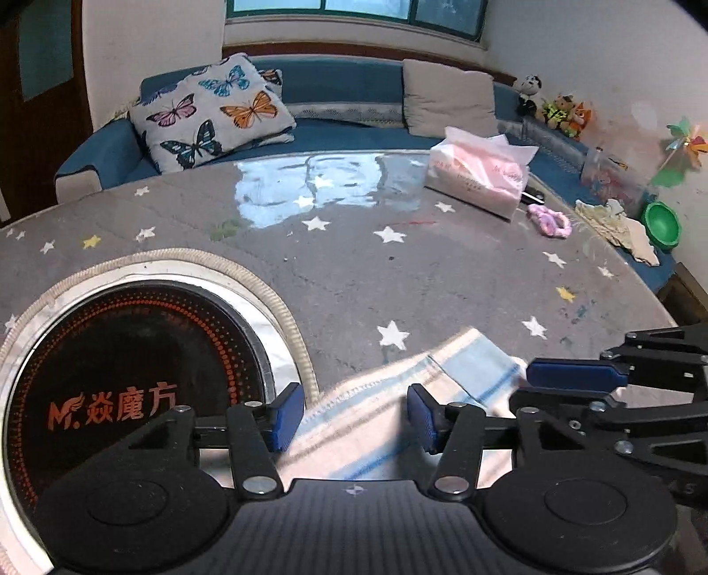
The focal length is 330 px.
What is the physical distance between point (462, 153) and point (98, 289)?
1.409 ft

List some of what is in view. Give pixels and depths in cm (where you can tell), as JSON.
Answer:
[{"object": "pink tissue pack", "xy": [479, 175], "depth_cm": 35.7}, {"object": "pink hair tie", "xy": [551, 220]}, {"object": "butterfly cushion", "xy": [207, 113], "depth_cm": 107.2}, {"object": "round black induction cooktop", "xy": [132, 380], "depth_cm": 19.0}, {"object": "grey star-print table", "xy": [398, 274], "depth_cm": 28.0}]

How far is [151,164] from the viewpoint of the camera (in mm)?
1093

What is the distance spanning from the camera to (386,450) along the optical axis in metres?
0.149

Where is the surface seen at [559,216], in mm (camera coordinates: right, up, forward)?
(288, 135, 388)

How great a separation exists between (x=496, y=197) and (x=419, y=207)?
99 mm

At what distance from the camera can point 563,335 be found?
253 millimetres

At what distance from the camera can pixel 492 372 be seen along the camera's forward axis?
0.607ft

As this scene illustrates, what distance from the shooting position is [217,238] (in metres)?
0.292

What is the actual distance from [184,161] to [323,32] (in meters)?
1.488

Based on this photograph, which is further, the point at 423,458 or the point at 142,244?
the point at 142,244

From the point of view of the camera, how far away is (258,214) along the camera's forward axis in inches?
12.71

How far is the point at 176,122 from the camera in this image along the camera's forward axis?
3.382ft

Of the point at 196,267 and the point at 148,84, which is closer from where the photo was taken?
the point at 196,267

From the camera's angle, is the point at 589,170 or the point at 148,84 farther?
the point at 589,170

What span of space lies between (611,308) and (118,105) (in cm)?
214.4

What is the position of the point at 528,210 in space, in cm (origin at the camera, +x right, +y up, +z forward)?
(24.4, 14.5, 40.7)

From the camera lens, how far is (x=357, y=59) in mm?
1400
